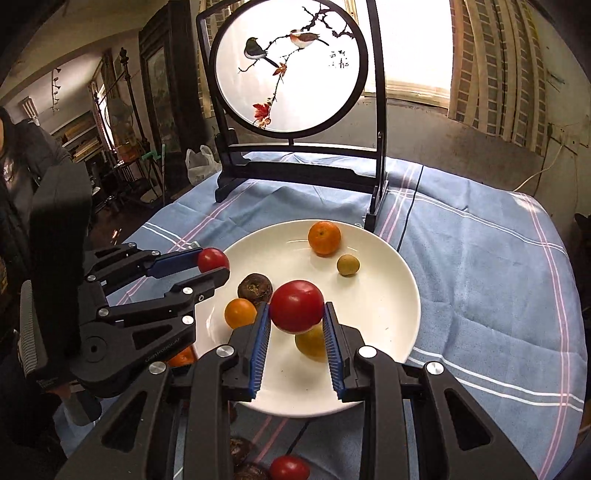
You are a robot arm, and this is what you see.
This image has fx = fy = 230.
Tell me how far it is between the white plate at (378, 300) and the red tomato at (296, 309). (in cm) roughly 17.0 cm
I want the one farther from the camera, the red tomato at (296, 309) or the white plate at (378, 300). The white plate lies farther out.
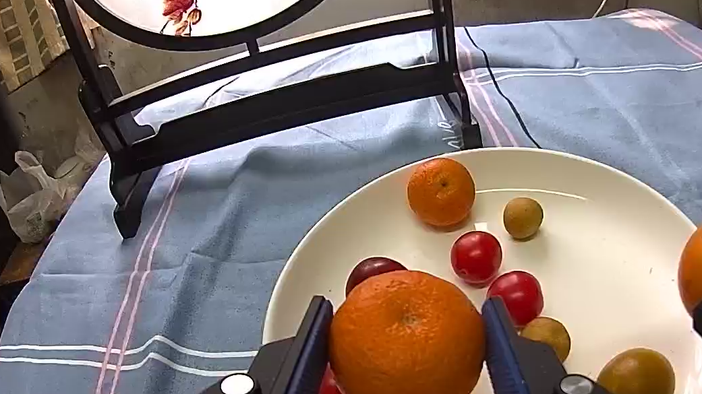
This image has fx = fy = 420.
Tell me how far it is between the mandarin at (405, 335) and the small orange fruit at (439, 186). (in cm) roughly 16.6 cm
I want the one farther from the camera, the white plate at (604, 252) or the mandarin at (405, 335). The white plate lies farther out.
